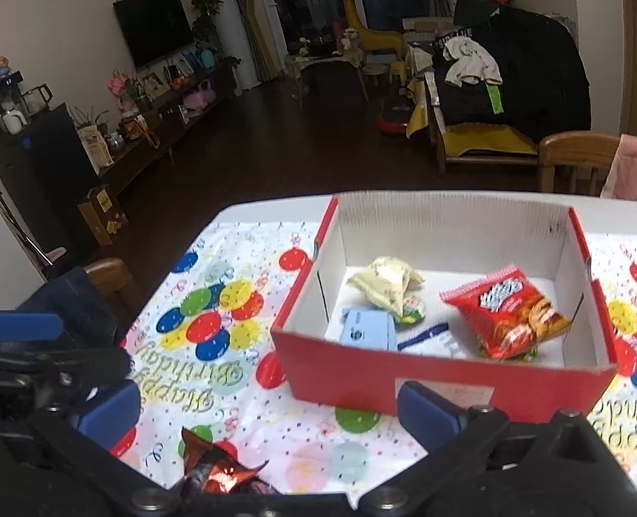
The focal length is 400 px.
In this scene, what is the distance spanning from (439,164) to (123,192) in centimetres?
224.3

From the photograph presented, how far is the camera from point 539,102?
1585 millimetres

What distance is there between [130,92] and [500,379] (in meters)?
3.421

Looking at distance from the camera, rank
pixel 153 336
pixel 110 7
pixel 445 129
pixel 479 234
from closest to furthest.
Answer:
1. pixel 479 234
2. pixel 153 336
3. pixel 445 129
4. pixel 110 7

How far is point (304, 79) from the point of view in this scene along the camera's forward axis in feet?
11.241

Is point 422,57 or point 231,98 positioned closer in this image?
point 422,57

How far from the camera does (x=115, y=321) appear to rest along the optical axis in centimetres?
62.5

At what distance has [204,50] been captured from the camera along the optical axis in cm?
383.9

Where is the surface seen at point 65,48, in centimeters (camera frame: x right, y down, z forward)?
(-176.6, -159.8, 216.8)

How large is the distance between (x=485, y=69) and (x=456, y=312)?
161.9 centimetres

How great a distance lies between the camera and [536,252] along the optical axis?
0.417 metres

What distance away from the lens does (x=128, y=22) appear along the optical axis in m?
2.782

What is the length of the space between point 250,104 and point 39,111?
2369mm

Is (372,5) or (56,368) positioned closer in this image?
(56,368)

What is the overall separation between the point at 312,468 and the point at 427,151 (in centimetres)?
228.6

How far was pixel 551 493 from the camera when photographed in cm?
5.0

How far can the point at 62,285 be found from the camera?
1.833ft

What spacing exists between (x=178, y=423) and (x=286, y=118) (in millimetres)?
3201

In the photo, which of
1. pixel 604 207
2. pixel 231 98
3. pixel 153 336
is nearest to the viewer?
pixel 153 336

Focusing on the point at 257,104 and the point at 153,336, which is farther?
the point at 257,104

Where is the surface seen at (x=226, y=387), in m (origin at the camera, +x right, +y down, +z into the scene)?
(-0.097, 0.137, 0.400)

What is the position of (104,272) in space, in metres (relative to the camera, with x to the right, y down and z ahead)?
(-0.366, 0.019, 0.616)

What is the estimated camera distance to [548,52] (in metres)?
1.481
